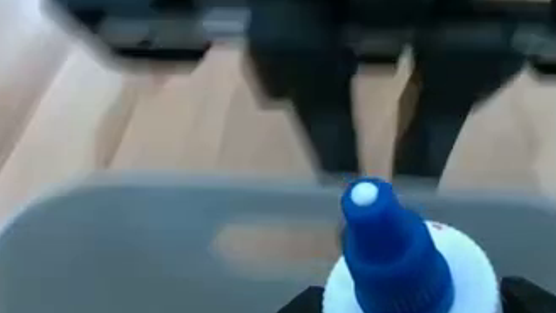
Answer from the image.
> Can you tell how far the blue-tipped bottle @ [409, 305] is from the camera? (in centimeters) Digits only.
7
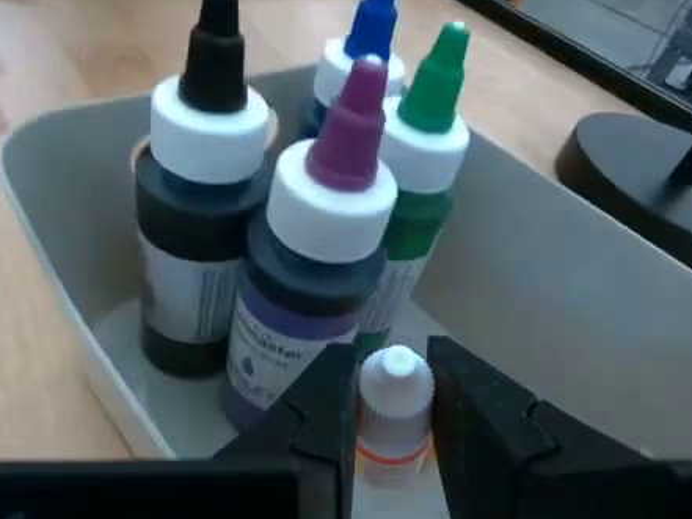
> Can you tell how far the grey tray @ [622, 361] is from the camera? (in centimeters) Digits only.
16
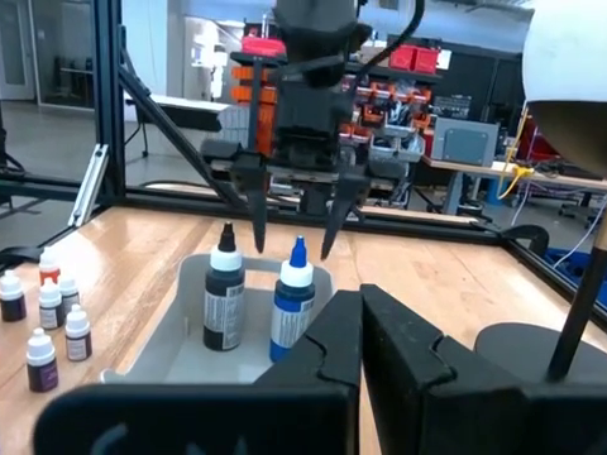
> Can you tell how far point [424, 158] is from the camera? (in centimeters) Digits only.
225
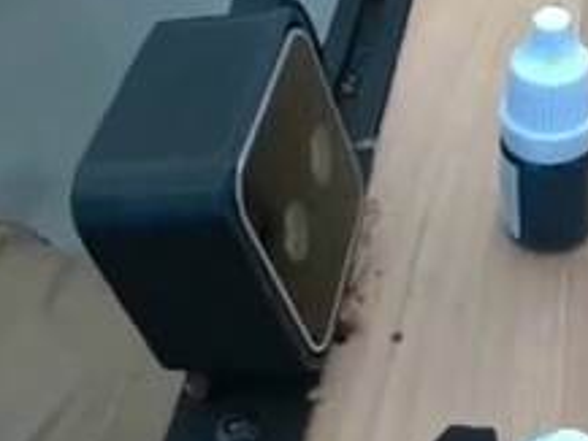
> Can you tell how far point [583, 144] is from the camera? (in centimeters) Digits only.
15
